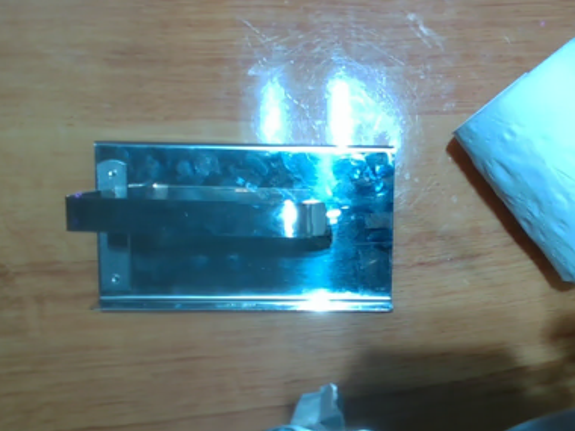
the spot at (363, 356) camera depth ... 42.3 centimetres.
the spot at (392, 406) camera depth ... 42.1 centimetres.
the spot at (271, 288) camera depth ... 42.7 centimetres.
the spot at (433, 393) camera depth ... 41.8 centimetres.
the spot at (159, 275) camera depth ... 43.1 centimetres.
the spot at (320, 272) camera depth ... 42.4 centimetres.
